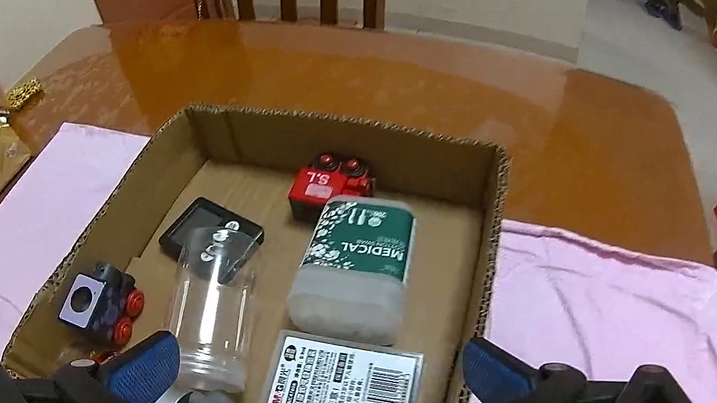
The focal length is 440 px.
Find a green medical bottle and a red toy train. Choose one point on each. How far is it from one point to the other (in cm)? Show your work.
Green medical bottle: at (358, 262), depth ≈ 24.3 cm
Red toy train: at (331, 182), depth ≈ 30.9 cm
Difference across the image ≈ 5.4 cm
Depth difference = 30.9 - 24.3 = 6.6 cm
Total distance = √(difference across the image² + depth difference²) = √(5.4² + 6.6²) = 8.5 cm
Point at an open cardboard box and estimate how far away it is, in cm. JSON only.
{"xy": [349, 123], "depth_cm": 30.0}
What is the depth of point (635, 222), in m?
0.307
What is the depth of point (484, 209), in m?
0.299
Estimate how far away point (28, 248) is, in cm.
35.8
